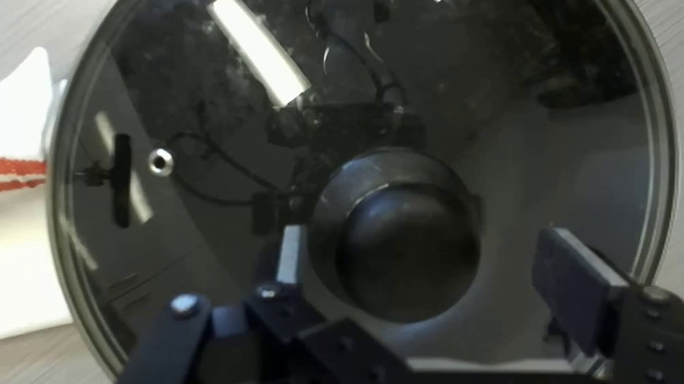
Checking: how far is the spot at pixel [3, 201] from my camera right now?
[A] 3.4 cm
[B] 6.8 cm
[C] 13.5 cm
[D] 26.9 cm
D
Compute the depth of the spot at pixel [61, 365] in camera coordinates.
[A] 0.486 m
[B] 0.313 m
B
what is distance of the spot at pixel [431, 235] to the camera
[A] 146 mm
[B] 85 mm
A
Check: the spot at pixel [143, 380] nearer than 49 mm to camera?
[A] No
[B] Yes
A
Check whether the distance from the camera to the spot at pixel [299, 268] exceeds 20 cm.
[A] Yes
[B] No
B
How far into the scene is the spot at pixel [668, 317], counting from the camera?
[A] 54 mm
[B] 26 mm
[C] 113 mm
C
